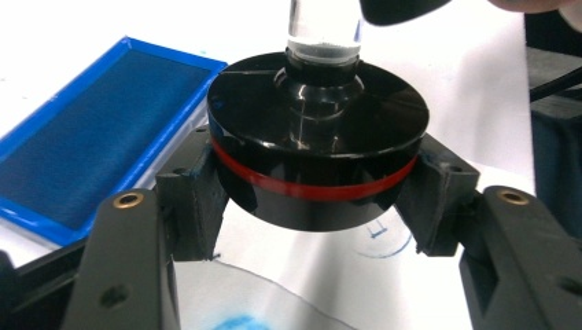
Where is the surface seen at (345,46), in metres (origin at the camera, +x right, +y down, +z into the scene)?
(0.012, -0.026, 0.066)

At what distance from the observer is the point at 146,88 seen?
183mm

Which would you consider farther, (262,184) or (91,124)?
(91,124)

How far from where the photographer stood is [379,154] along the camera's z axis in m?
0.062

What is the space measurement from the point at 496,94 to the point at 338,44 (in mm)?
181

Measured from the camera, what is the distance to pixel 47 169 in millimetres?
151

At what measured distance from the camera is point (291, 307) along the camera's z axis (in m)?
0.126

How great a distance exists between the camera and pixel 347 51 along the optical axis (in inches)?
2.64

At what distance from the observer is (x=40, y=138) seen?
16.2 cm

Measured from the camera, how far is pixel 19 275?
0.056m

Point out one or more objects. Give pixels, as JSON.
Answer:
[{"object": "clear faceted knob", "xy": [324, 28]}]

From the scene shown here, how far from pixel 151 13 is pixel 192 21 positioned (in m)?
0.041

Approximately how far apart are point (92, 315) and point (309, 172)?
0.043 meters

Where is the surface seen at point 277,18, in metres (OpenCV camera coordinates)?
(-0.011, -0.122, 0.248)

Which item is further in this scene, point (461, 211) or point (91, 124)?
point (91, 124)

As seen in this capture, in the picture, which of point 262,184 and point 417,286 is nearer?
point 262,184

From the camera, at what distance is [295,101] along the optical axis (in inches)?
2.86

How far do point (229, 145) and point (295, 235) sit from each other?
0.087m
